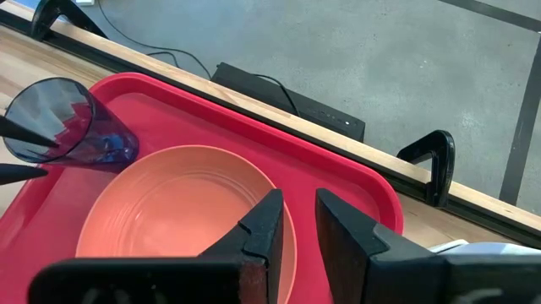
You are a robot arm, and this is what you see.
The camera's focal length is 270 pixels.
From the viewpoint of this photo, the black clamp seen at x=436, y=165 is 336 mm away.
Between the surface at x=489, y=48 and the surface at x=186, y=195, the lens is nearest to the surface at x=186, y=195.
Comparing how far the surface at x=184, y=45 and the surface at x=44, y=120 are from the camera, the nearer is the surface at x=44, y=120.
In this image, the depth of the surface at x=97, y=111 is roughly 281 mm.
